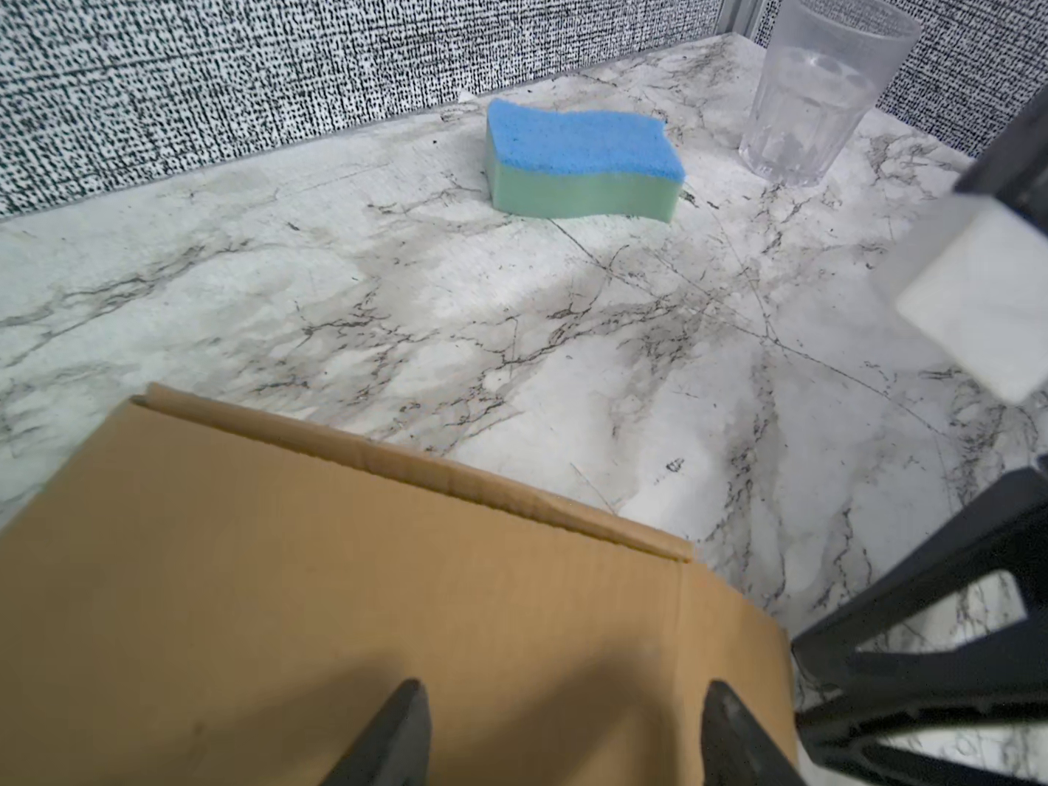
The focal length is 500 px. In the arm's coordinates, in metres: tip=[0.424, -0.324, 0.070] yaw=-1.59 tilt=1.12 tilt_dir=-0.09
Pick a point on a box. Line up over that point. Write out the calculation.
Box: at (293, 625)
Going straight down, the gripper lands at: (552, 723)
Gap right in the picture ≈ -0.056 m
Gap up in the picture ≈ 0.017 m
Picture right, in the arm's axes = (cos(yaw), sin(yaw)) = (cos(-1.59), sin(-1.59)) = (-0.019, -1.000)
Picture up, in the arm's axes = (-sin(yaw), cos(yaw)) = (1.000, -0.019)
Move = gap right · picture right + gap up · picture up = -0.056 · (-0.019, -1.000) + 0.017 · (1.000, -0.019) = (0.018, 0.056) m
New position = tip + move = (0.424, -0.324) + (0.018, 0.056) = (0.442, -0.268) m
Length of the move = √(0.018² + 0.056²) = 0.059 m
Already lined up (within 0.02 m)? 0.059 ≥ 0.02, so no
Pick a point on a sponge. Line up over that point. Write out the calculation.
Sponge: at (581, 149)
Going straight down, the gripper lands at: (552, 723)
Gap right in the picture ≈ 0.017 m
Gap up in the picture ≈ 0.268 m
Picture right, in the arm's axes = (cos(yaw), sin(yaw)) = (cos(-1.59), sin(-1.59)) = (-0.019, -1.000)
Picture up, in the arm's axes = (-sin(yaw), cos(yaw)) = (1.000, -0.019)
Move = gap right · picture right + gap up · picture up = 0.017 · (-0.019, -1.000) + 0.268 · (1.000, -0.019) = (0.268, -0.022) m
New position = tip + move = (0.424, -0.324) + (0.268, -0.022) = (0.692, -0.346) m
Length of the move = √(0.268² + (-0.022)²) = 0.269 m
Already lined up (within 0.02 m)? 0.269 ≥ 0.02, so no
